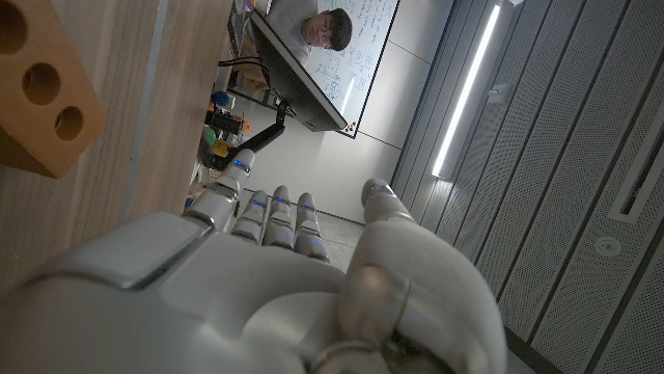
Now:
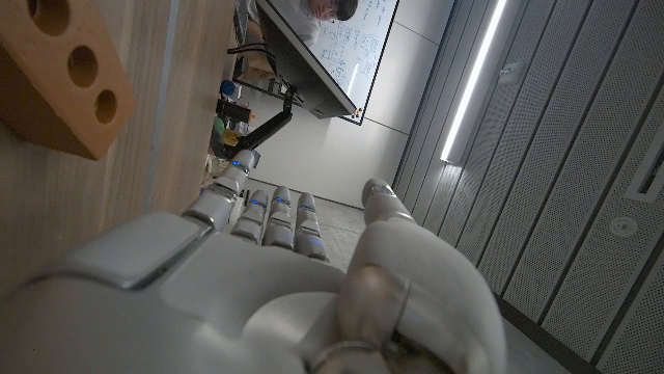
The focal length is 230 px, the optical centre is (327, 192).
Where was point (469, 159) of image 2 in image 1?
[460, 175]
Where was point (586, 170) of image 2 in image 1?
[571, 190]
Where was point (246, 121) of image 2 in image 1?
[237, 132]
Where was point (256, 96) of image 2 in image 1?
[251, 106]
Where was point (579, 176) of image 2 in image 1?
[565, 195]
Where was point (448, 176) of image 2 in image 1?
[440, 190]
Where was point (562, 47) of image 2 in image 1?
[547, 71]
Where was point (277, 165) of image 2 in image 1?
[270, 177]
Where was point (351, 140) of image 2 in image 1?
[344, 154]
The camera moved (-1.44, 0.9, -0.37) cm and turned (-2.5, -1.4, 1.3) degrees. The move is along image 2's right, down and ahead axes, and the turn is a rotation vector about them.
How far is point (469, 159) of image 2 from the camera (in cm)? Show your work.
Same point in image 1: (460, 175)
Lens distortion: small
With the camera's turn undone = (460, 175) rotated by (2.5, 1.4, -1.3) degrees = (468, 161)
Disparity in y = 161 - 159 = 2 px, too small to triangulate
Depth: about 170.1 cm
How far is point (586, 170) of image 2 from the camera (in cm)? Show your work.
Same point in image 1: (571, 190)
Lens distortion: small
With the camera's turn undone = (571, 190) rotated by (2.5, 1.4, -1.3) degrees = (584, 174)
Disparity in y = 174 - 170 = 4 px, too small to triangulate
Depth: about 107.6 cm
